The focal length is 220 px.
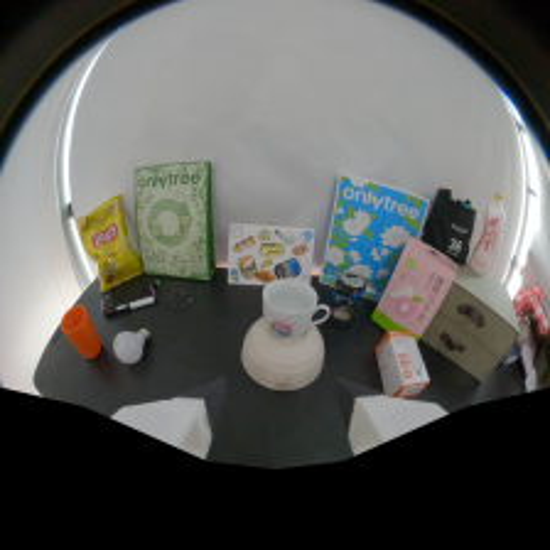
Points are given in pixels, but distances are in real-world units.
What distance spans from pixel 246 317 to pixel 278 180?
30.4cm

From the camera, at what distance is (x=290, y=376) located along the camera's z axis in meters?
0.296

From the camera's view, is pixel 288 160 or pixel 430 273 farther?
pixel 288 160

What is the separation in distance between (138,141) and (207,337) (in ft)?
1.619

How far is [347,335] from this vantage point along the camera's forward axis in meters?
0.414

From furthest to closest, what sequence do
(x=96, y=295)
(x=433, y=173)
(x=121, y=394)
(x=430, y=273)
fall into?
(x=96, y=295)
(x=433, y=173)
(x=430, y=273)
(x=121, y=394)

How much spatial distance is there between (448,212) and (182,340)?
2.094 feet

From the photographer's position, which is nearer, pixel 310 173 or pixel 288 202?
pixel 310 173

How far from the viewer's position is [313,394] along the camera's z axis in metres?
0.303

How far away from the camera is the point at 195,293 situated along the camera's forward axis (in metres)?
0.484

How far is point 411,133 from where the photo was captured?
33.8 cm

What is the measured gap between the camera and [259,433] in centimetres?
24.2

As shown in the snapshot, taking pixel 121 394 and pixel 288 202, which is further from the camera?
pixel 288 202

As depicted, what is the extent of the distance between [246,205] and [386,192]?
0.312 m

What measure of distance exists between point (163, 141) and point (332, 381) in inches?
23.96

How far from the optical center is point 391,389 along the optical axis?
28.1cm

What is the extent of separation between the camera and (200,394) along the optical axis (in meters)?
0.110

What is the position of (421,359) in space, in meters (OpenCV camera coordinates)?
(0.253, 0.145, 0.287)

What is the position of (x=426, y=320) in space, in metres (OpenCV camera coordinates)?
(0.313, 0.091, 0.358)

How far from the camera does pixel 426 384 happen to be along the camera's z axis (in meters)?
0.250

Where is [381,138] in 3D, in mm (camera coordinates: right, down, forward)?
(239, -310, 361)

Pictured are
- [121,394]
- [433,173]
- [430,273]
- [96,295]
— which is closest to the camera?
[121,394]

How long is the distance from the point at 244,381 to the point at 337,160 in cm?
47.0
